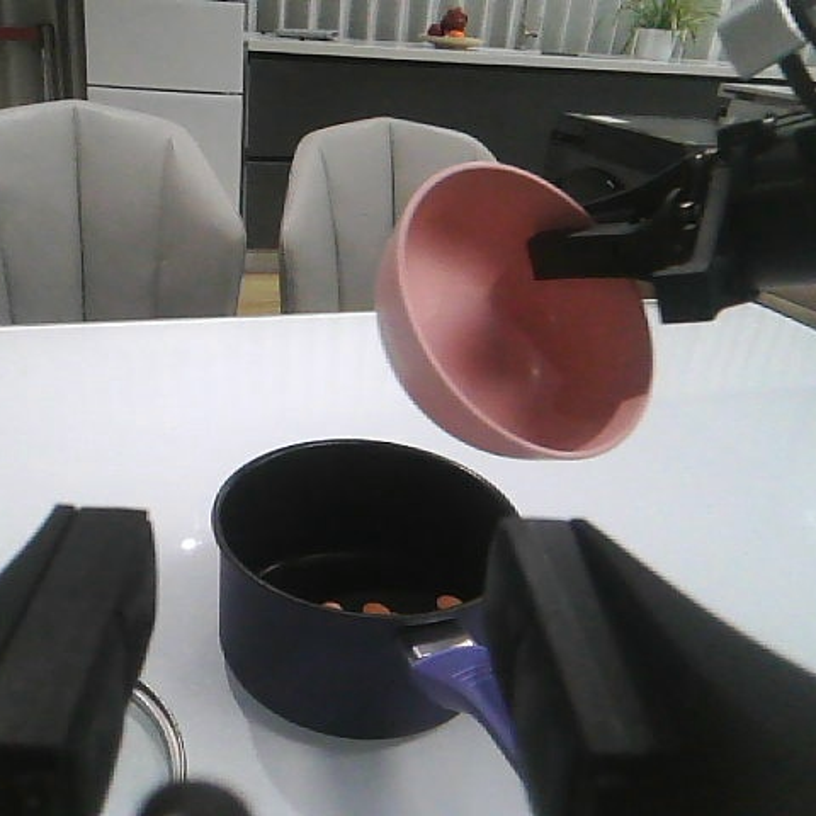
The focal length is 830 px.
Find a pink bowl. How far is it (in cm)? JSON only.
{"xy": [532, 369], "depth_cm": 39.4}
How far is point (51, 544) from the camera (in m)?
0.097
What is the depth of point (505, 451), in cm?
32.2
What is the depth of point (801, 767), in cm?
6.2
